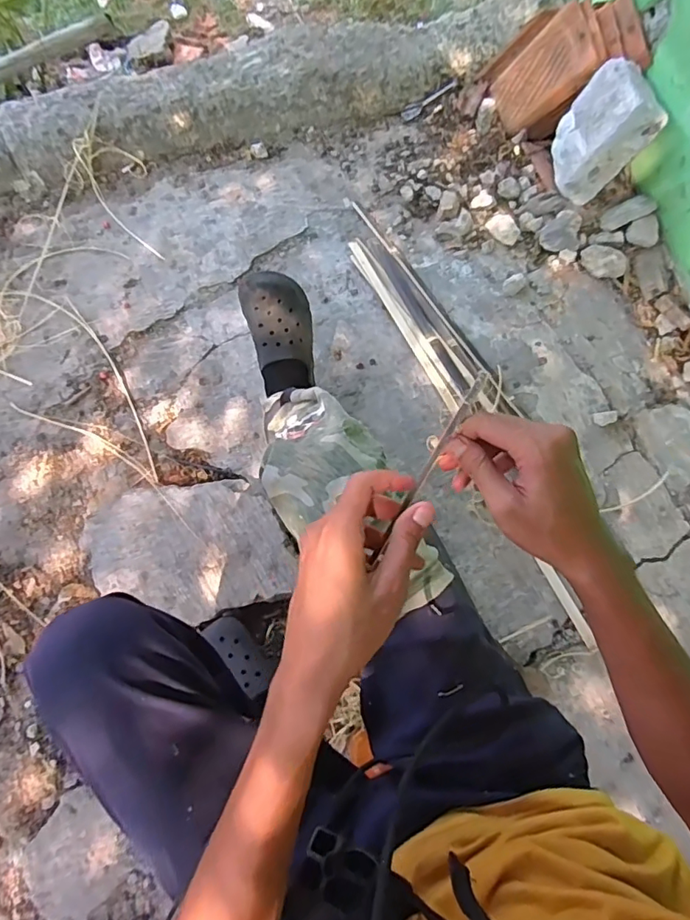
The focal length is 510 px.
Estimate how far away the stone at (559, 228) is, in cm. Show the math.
Endpoints: (536, 234), (578, 234)
Real size ≈ 9.9 cm
Apparent size = 578 − 536 = 42 px
Distance from the camera = focal length × real size ÷ apparent size = 510 × 9.9 ÷ 42 = 120.2 cm
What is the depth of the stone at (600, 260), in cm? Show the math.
Endpoints: (579, 260), (628, 261)
Real size ≈ 11.5 cm
Apparent size = √((628 − 579)² + (261 − 260)²) = 49 px
Distance from the camera = focal length × real size ÷ apparent size = 510 × 11.5 ÷ 49 = 119.7 cm
